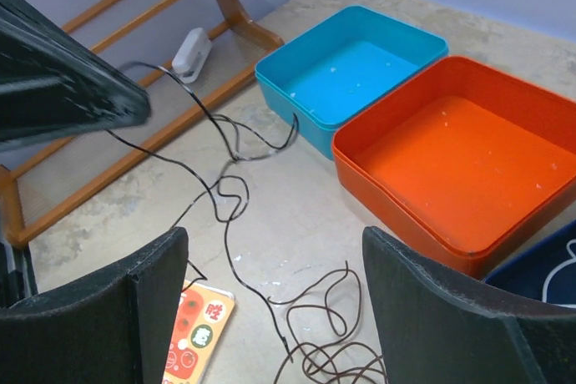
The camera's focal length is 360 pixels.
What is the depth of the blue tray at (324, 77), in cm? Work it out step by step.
True size ≈ 19.7 cm
Edge pixels: (285, 119), (394, 20)
Size in pixels = √((394 − 285)² + (119 − 20)²) = 147 px
Depth = focal length × true size ÷ size in pixels = 360 × 19.7 ÷ 147 = 48.2 cm
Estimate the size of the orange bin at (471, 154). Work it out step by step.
True size ≈ 19.5 cm
Edge pixels: (385, 224), (546, 90)
Size in pixels = √((546 − 385)² + (224 − 90)²) = 209 px
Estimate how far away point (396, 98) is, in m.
0.40
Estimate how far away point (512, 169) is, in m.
0.36
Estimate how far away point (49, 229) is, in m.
0.51
